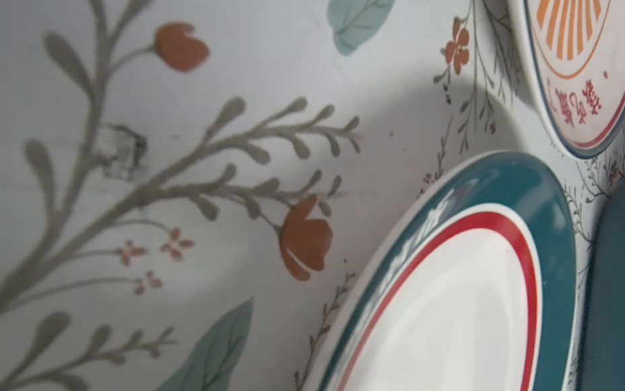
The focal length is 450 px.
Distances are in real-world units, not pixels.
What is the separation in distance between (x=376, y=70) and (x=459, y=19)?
0.133 ft

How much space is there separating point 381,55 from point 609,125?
0.471 ft

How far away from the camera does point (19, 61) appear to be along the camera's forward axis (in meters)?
0.06

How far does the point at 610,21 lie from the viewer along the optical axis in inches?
8.30

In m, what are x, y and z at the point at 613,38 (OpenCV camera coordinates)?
(0.140, -0.067, 0.212)

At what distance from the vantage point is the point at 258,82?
0.09 metres

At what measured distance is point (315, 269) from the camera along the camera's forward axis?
0.10m

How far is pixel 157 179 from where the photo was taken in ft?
0.25

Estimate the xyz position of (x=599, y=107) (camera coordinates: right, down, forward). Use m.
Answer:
(0.127, -0.035, 0.198)

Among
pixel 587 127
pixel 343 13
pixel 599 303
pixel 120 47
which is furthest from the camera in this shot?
pixel 599 303

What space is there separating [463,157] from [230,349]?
0.313 ft

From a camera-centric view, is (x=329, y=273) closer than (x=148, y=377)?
No

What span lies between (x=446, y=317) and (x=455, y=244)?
2.2cm

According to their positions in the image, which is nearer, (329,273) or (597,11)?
(329,273)

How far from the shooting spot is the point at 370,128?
0.11 metres

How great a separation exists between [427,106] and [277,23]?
5.3 centimetres

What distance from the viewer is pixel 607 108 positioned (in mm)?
201

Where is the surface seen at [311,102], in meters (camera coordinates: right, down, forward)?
(0.000, -0.017, 0.097)

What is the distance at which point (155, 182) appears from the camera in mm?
75

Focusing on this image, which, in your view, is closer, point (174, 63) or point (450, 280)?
point (174, 63)

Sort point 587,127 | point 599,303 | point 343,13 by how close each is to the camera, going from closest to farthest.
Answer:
point 343,13 → point 587,127 → point 599,303

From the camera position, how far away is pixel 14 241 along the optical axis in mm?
62
